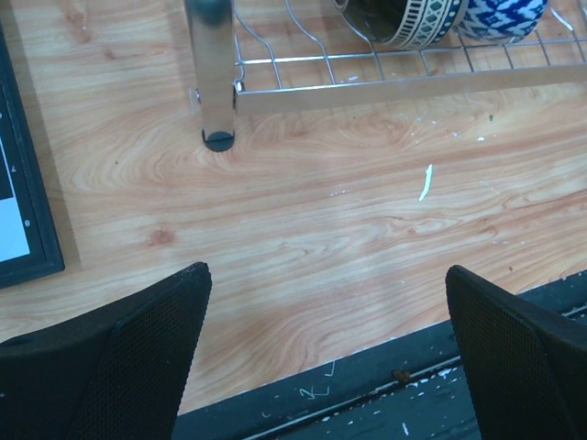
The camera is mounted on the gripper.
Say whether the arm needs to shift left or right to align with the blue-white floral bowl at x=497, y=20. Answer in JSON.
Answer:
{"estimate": "right"}
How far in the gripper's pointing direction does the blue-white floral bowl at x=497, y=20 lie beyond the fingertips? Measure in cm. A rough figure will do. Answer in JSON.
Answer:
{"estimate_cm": 20}
